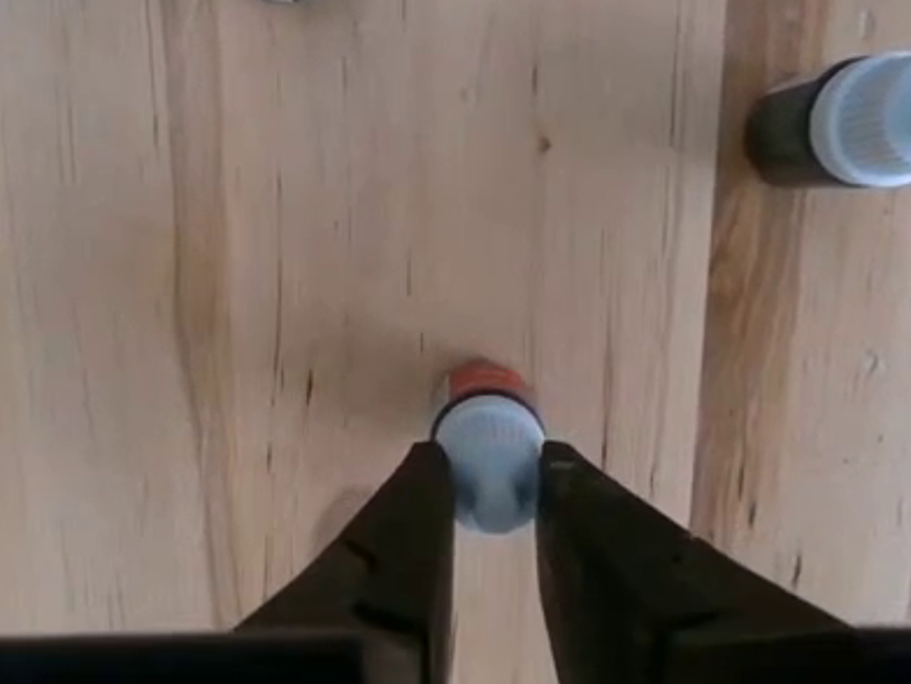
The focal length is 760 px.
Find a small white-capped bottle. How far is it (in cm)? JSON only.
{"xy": [891, 119], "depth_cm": 9.4}
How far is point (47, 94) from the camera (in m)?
0.136
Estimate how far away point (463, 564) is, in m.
0.149
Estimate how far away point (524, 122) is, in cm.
13.3
